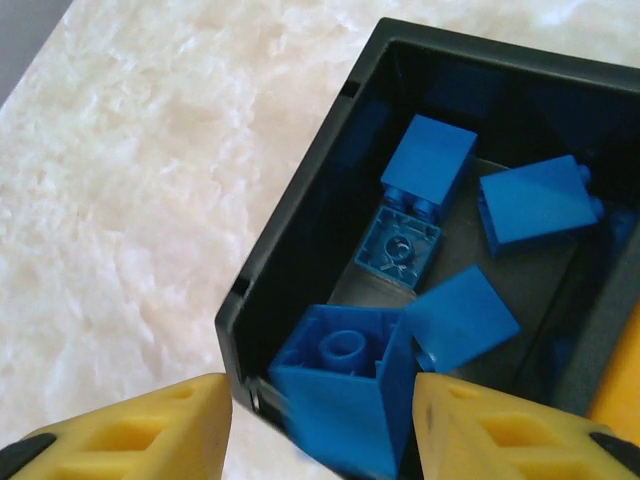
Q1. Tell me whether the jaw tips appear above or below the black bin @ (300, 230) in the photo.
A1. below

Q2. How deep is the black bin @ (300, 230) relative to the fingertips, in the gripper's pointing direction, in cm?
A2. 7.9 centimeters

